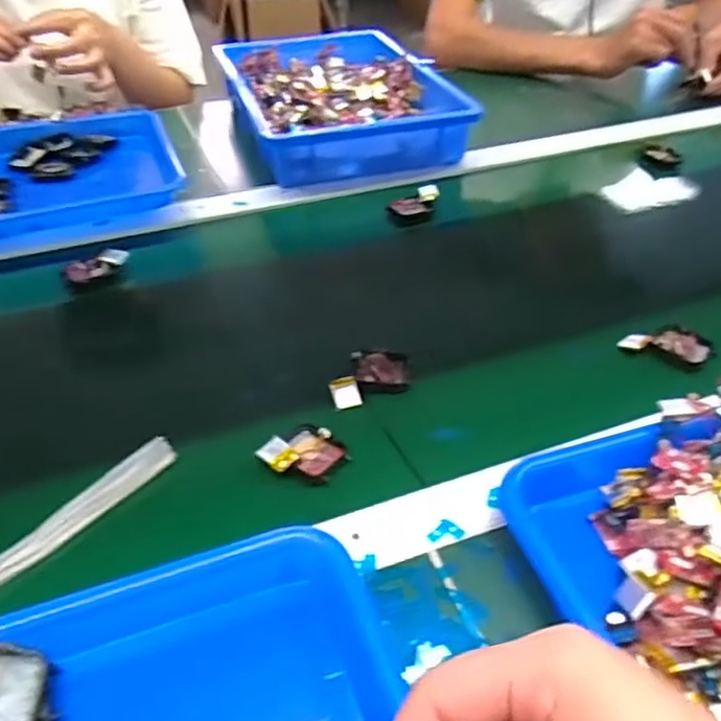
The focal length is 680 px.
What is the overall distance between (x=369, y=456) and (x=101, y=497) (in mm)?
170

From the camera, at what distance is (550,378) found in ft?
1.684

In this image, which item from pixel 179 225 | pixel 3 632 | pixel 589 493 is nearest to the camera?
pixel 3 632

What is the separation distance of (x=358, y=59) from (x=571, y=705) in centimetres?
93.1

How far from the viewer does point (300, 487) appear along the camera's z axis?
42.9cm

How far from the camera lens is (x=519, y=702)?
0.635ft

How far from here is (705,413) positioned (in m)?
0.423

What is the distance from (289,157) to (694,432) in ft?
1.544

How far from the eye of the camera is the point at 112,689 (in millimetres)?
329

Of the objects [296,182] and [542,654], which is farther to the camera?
[296,182]

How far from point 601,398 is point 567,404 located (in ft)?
0.082

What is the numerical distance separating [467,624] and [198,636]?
0.140 metres

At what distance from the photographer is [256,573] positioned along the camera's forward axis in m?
0.358

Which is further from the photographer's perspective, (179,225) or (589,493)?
(179,225)

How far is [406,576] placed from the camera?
0.383 metres

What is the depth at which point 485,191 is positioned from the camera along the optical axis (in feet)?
4.361

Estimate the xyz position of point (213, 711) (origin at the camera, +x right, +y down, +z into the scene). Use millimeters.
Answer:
(-74, 176, 341)

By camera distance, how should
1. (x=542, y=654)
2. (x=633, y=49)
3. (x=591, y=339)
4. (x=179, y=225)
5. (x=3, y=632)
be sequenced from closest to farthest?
(x=542, y=654) → (x=3, y=632) → (x=591, y=339) → (x=179, y=225) → (x=633, y=49)

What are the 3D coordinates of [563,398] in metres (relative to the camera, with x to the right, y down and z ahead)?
(0.151, 0.028, 0.506)

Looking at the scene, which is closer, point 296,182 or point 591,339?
point 591,339

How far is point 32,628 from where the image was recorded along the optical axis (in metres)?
0.323

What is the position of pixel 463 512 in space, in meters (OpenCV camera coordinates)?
(0.062, 0.092, 0.412)

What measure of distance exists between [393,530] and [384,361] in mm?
145
